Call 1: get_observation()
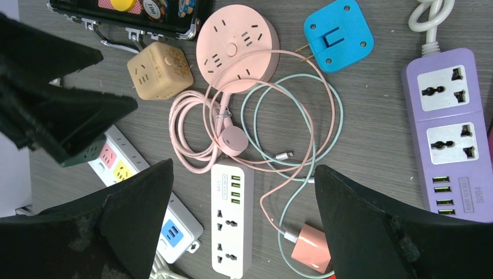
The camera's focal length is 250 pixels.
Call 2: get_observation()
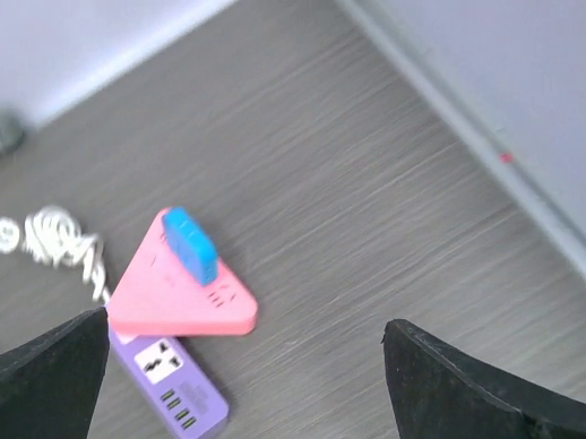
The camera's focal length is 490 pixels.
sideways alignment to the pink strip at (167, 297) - 7.8 centimeters to the left
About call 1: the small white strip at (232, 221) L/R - left
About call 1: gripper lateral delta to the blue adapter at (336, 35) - 9.3 centimeters to the right
